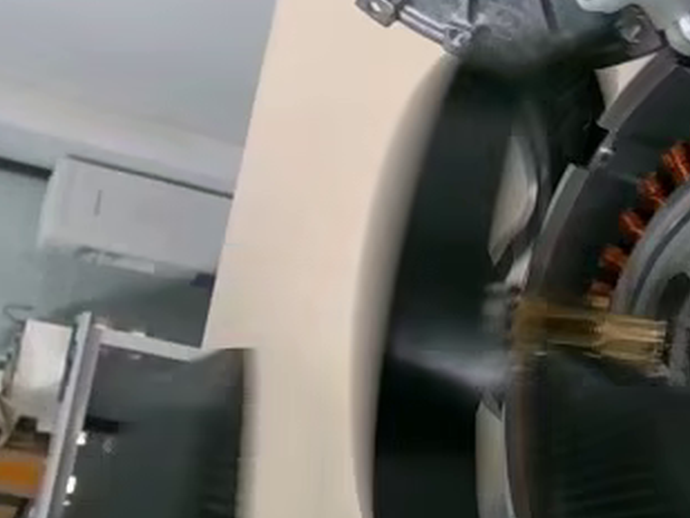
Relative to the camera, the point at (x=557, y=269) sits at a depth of 6.3 in.
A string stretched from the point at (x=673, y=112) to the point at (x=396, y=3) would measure 2.1 in.
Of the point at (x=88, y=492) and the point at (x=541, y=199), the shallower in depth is the point at (x=88, y=492).
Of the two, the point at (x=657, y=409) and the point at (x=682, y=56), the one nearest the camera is the point at (x=657, y=409).
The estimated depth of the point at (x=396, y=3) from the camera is 6.6 in.
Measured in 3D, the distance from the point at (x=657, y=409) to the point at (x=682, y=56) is 3.2 in.
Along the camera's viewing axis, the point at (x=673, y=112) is 5.8 in out.
